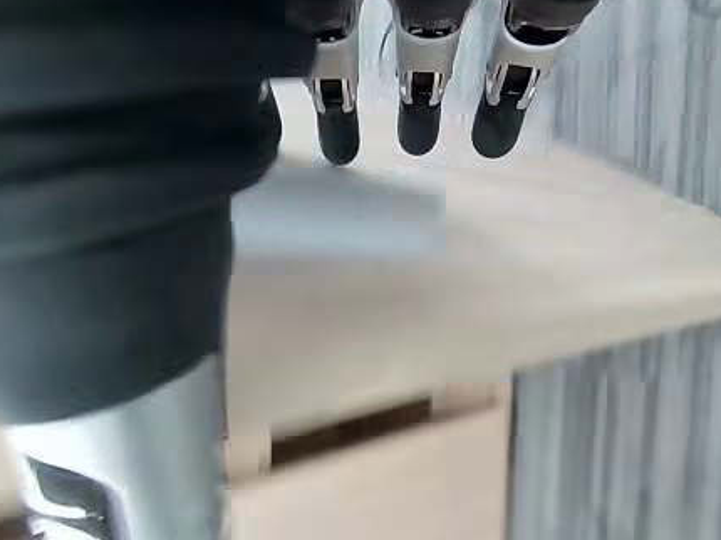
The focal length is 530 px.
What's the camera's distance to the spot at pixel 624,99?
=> Looks like 69.9 cm.
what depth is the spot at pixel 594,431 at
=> Approximately 74.5 cm.
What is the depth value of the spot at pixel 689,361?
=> About 66.0 cm from the camera.
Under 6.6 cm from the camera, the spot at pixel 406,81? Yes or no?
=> no
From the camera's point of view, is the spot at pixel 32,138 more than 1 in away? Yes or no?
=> yes
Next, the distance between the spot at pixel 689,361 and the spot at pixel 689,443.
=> Straight line: 9.7 cm.
